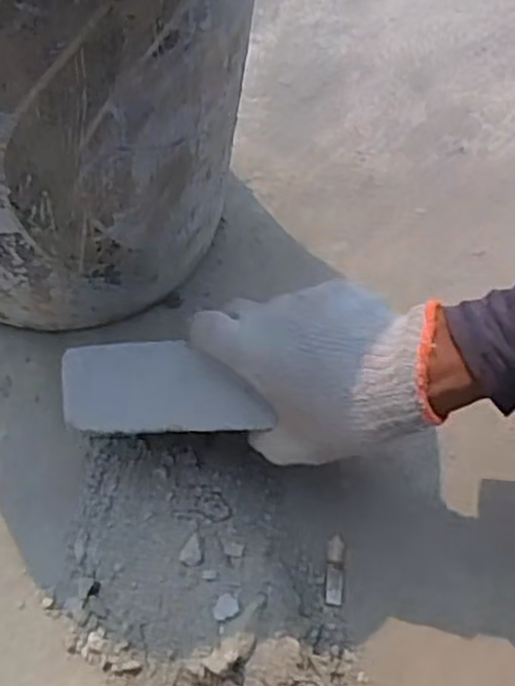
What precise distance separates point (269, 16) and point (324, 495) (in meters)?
0.484

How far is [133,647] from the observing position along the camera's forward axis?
1.520 feet

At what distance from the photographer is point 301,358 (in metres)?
0.416

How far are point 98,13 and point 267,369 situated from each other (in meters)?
0.211

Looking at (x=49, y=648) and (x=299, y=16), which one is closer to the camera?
(x=49, y=648)

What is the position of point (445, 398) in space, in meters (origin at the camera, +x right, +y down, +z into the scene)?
(0.094, 0.027, 0.397)

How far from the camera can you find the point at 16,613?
18.93 inches

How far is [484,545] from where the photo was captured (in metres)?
0.520

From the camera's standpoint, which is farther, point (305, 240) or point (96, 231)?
point (305, 240)

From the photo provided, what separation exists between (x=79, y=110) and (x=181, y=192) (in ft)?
0.413

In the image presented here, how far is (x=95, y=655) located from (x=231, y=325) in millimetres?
222

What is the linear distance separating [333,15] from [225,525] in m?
0.520

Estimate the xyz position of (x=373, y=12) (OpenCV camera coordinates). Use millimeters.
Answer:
(117, -335, 735)

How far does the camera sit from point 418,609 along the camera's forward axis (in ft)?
1.645

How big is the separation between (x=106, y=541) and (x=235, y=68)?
12.42 inches

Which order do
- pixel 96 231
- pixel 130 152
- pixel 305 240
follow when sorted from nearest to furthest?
pixel 130 152 < pixel 96 231 < pixel 305 240

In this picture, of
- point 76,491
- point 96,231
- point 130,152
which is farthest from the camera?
point 76,491

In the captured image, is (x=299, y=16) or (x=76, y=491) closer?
(x=76, y=491)

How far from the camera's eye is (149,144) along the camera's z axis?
40.2cm

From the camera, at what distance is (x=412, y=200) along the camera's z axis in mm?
636

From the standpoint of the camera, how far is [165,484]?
51.4 cm

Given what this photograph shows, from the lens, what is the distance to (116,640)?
46.5cm

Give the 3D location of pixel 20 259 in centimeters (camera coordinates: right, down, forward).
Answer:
(-15.5, -5.4, 46.3)
